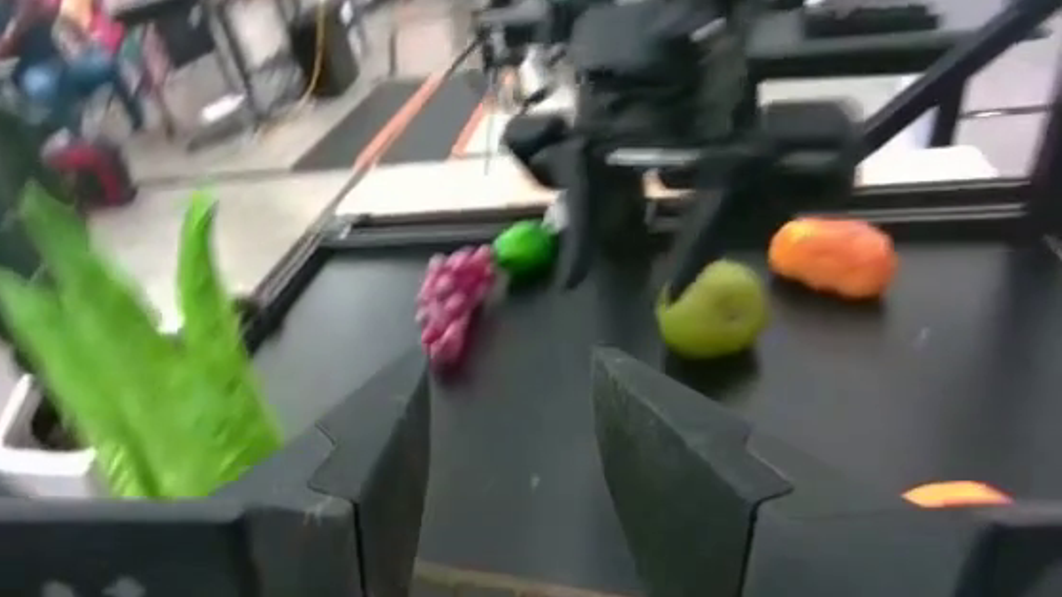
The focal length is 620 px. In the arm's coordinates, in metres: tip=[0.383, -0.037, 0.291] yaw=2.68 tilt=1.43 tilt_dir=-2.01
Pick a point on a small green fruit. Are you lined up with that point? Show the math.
Small green fruit: at (712, 325)
Spot straight below the gripper: below the picture
Error right in the picture ≈ 0.143 m
Error up in the picture ≈ 0.289 m
Picture right, in the arm's axes = (cos(yaw), sin(yaw)) = (cos(2.68), sin(2.68)) = (-0.895, 0.445)
Picture up, in the arm's axes = (-sin(yaw), cos(yaw)) = (-0.445, -0.895)
Move = error right * picture right + error up * picture up = 0.143 * (-0.895, 0.445) + 0.289 * (-0.445, -0.895) = (-0.257, -0.195) m
New position = tip + move = (0.383, -0.037) + (-0.257, -0.195) = (0.126, -0.232) m
Distance to move = sqrt((-0.257)^2 + (-0.195)^2) = 0.323 m
Lined up (within 0.02 m)? 0.323 >= 0.02, so no
